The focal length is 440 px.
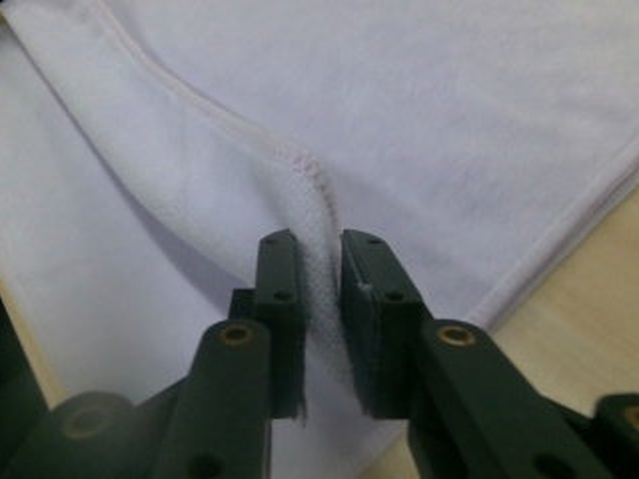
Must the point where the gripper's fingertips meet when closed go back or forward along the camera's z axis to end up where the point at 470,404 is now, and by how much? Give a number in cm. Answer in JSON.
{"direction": "back", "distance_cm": 5.8}

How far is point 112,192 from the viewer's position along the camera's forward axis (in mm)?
190

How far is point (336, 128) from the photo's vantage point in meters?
0.198

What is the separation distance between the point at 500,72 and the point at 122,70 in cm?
18.2

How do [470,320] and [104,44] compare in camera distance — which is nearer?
[470,320]

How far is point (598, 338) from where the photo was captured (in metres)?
0.137

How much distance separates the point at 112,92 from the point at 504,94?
182 mm

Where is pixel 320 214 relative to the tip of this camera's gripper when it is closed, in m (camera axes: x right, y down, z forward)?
(0.001, -0.013, 0.002)

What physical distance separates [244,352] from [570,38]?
0.707 ft

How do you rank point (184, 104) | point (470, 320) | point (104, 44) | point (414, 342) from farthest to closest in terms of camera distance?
point (104, 44)
point (184, 104)
point (470, 320)
point (414, 342)

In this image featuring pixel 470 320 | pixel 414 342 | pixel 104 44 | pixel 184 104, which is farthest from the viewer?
pixel 104 44

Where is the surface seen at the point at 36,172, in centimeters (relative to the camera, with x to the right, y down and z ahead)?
(-14.5, -3.4, 21.0)

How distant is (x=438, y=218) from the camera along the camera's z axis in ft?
0.550

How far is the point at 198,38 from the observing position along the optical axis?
250 millimetres

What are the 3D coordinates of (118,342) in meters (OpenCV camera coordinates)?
(-0.074, 0.038, 0.154)

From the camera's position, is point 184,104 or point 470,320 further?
point 184,104

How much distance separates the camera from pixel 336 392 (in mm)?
117

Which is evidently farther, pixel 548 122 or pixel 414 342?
pixel 548 122

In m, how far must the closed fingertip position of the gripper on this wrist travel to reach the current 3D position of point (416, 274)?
0.055

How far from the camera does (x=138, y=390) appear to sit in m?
0.135

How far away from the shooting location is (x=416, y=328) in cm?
7.5

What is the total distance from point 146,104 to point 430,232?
0.450 feet

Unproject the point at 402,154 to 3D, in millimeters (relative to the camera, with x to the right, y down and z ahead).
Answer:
(34, -35, 184)

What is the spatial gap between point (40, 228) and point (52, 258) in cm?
2.0

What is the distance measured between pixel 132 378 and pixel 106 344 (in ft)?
0.077

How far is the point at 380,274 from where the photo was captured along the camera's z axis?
0.277 ft

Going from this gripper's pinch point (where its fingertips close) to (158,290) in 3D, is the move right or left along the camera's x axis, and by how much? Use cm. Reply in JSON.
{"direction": "left", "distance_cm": 6.1}
